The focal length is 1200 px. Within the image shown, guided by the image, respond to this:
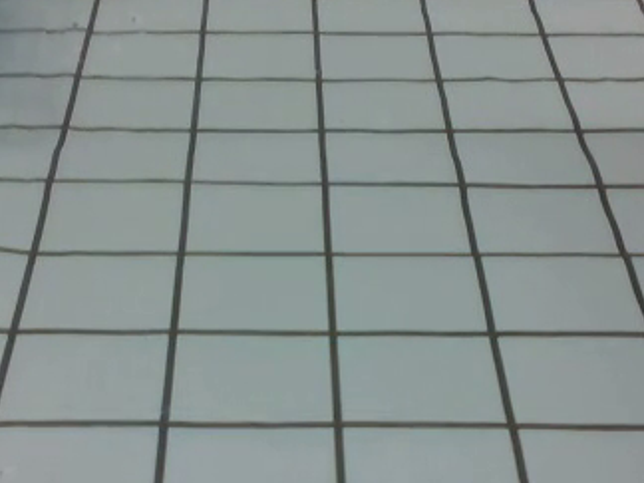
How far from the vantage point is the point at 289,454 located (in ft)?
1.00

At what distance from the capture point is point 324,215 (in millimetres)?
391

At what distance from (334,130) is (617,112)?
0.342ft

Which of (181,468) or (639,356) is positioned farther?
(639,356)

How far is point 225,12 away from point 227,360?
209 mm

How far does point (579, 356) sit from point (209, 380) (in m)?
0.10

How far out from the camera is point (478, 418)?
32.0 cm

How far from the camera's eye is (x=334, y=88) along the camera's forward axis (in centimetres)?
45.5

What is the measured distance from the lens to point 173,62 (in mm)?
464

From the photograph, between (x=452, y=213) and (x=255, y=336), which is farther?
(x=452, y=213)

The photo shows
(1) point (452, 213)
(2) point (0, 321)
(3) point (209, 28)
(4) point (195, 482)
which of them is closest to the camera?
(4) point (195, 482)

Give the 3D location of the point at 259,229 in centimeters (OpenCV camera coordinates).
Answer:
(-2.0, -0.4, 38.3)

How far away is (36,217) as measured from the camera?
15.03 inches

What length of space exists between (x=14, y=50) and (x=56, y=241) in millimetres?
124

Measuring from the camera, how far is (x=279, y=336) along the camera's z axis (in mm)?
342

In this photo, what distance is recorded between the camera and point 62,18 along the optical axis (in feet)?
1.60

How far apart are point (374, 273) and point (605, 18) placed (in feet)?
0.65

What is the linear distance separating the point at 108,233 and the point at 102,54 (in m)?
0.11

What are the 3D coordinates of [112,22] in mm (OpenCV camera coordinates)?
(-84, -87, 487)

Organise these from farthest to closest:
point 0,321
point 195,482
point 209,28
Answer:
1. point 209,28
2. point 0,321
3. point 195,482

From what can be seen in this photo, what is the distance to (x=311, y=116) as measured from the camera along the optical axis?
17.27 inches

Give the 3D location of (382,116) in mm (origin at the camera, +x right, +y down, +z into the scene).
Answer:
(22, -45, 441)
